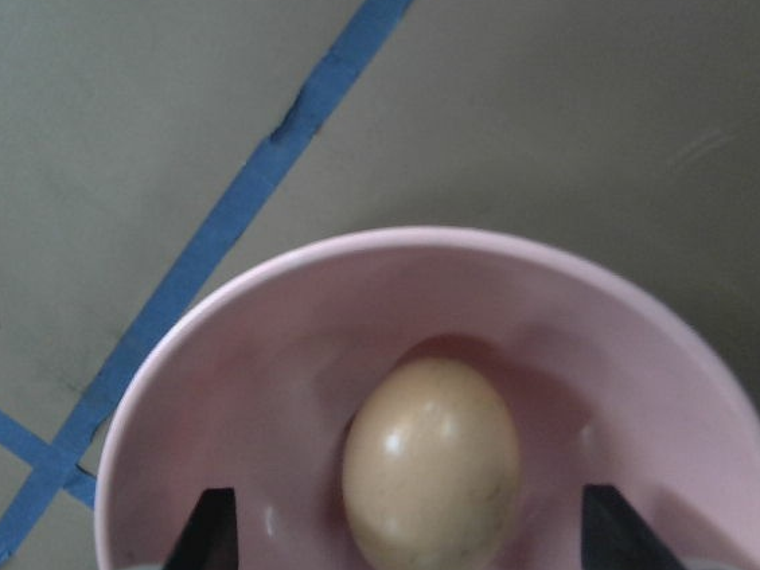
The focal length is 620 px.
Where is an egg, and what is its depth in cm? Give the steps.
Location: (429, 461)
Opposite edges: (342, 475), (518, 475)
Span in the image = 518 − 342 = 176 px
Real span ≈ 4.3 cm
Distance from the camera = focal length × real span ÷ span in the image = 620 × 4.3 ÷ 176 = 15.1 cm
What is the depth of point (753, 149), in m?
0.151
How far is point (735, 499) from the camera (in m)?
0.121
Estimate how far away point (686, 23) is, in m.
0.147
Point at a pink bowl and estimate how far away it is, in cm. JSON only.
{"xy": [244, 401], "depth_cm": 15.9}
